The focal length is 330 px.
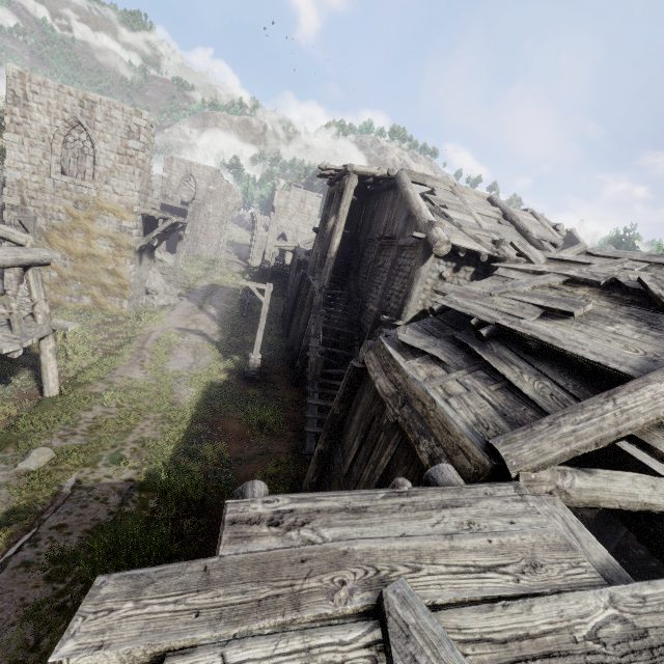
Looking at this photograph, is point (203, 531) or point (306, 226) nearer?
point (203, 531)

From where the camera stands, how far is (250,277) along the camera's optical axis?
38.7 metres

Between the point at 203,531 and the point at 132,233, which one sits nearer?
the point at 203,531

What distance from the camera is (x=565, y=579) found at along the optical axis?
2221mm

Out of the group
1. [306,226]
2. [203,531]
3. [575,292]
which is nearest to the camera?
[575,292]

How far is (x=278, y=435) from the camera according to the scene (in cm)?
1252

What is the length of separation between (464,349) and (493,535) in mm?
3863

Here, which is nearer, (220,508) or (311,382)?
(220,508)

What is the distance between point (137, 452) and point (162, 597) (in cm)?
931

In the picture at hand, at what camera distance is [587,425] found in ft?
10.9

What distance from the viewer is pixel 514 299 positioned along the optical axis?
19.8 ft

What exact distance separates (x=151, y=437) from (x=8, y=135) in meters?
17.7

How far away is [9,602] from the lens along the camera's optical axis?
18.7ft

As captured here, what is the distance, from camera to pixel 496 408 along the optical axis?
4.34m

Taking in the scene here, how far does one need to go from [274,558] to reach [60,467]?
9.47m

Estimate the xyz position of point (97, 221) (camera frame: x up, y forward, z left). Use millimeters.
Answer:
(6157, 18500, 13095)

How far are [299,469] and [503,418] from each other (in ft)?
26.5

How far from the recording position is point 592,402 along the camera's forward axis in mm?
3504

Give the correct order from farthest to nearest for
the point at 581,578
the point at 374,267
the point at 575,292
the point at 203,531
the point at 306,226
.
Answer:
1. the point at 306,226
2. the point at 374,267
3. the point at 203,531
4. the point at 575,292
5. the point at 581,578

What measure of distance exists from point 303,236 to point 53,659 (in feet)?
149

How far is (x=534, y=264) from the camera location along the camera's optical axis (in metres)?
7.23

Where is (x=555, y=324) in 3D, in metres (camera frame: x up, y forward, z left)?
(0.12, 5.11, -3.44)

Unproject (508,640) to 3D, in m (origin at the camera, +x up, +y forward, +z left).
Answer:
(-1.69, 1.82, -0.97)
